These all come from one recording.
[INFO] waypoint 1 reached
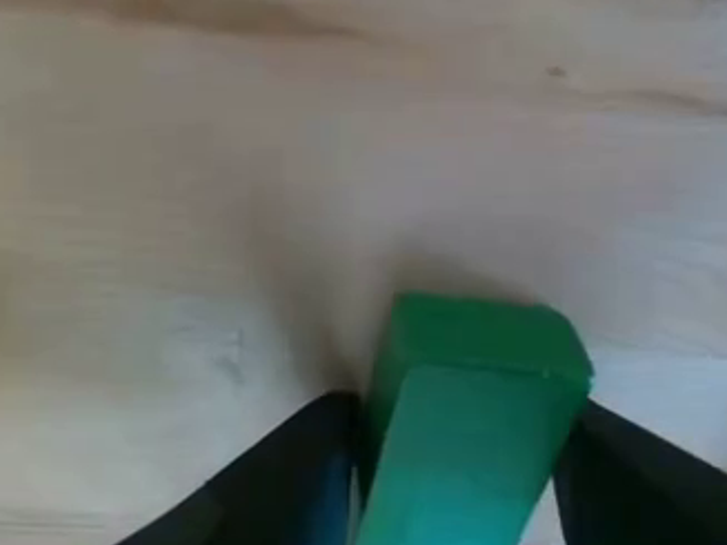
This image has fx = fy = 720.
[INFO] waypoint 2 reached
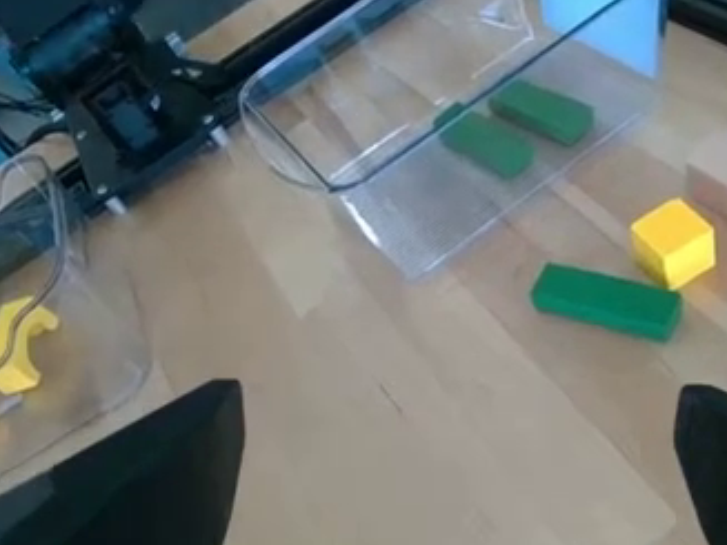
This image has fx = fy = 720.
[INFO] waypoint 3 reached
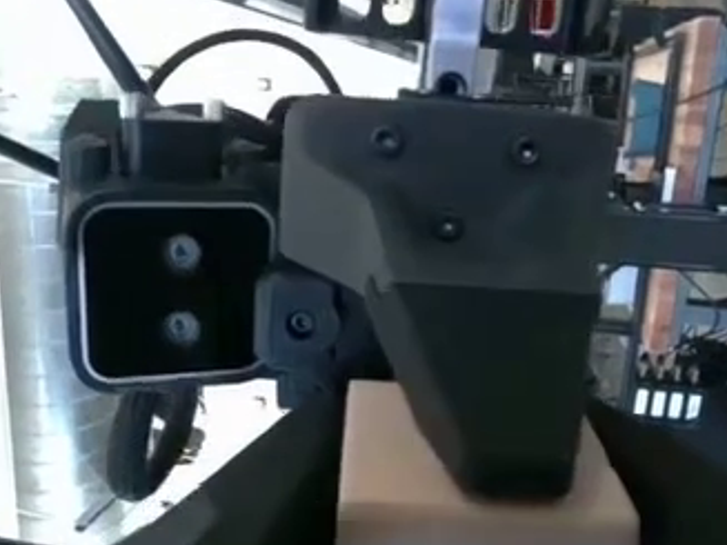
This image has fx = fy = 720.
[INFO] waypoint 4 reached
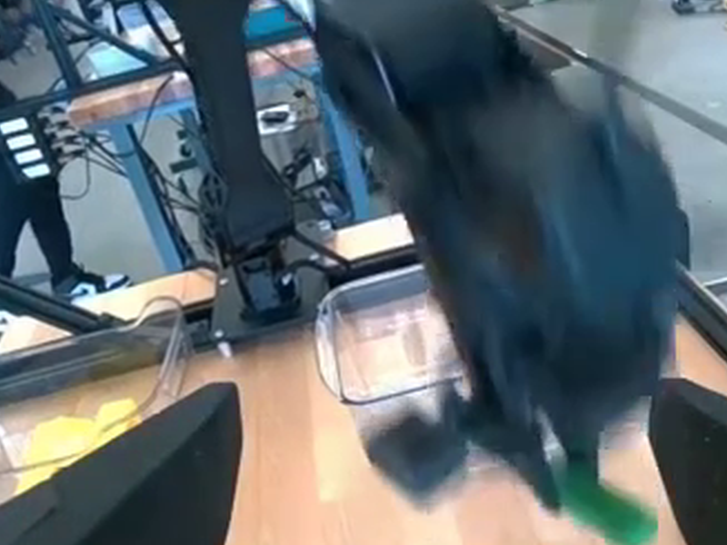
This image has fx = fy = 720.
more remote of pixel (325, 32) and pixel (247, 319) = pixel (247, 319)
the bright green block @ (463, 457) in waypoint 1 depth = 9.3 centimetres
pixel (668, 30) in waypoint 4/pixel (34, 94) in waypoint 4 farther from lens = pixel (668, 30) in waypoint 4
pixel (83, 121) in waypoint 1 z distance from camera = 8.3 centimetres
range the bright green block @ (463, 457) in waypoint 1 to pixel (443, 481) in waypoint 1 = 0.5 centimetres
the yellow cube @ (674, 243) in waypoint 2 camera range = 35.5 centimetres
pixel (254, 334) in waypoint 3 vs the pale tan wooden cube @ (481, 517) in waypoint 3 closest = the pale tan wooden cube @ (481, 517) in waypoint 3
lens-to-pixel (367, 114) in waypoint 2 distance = 56.4 centimetres
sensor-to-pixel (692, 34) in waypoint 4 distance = 363.4 centimetres
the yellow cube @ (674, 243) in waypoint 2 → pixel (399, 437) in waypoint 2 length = 17.3 centimetres
